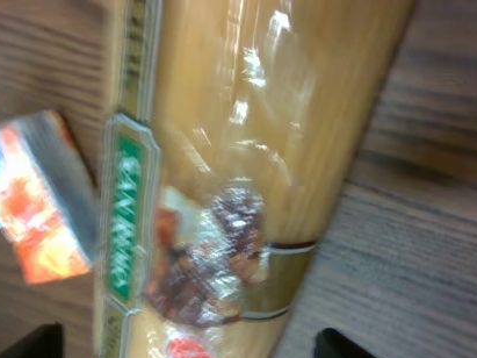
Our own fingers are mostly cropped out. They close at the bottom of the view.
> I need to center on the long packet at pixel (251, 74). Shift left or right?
right
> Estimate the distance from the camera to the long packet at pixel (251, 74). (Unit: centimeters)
9.2
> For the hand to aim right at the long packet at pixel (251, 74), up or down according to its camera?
up
